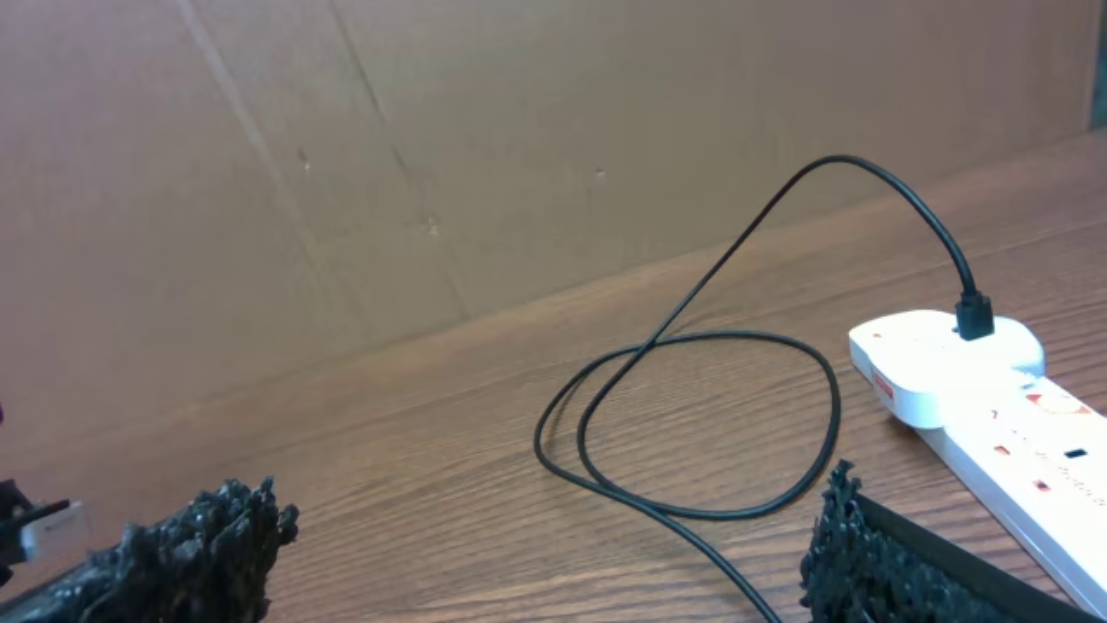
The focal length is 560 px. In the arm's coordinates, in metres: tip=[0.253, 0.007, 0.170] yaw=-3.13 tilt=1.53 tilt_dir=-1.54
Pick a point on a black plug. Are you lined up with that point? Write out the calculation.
Black plug: at (974, 308)
Going straight down, the gripper lands: below the image
Error right in the image ≈ 0.178 m
Error up in the image ≈ 0.172 m
Image right, in the arm's axes = (cos(yaw), sin(yaw)) = (cos(-3.13), sin(-3.13)) = (-1.000, -0.012)
Image up, in the arm's axes = (-sin(yaw), cos(yaw)) = (0.012, -1.000)
Move = error right × image right + error up × image up = 0.178 × (-1.000, -0.012) + 0.172 × (0.012, -1.000) = (-0.176, -0.174) m
Target = tip + move = (0.253, 0.007) + (-0.176, -0.174) = (0.077, -0.167) m
Distance to move = √((-0.176)² + (-0.174)²) = 0.247 m
Lined up (within 0.02 m)? 0.247 ≥ 0.02, so no
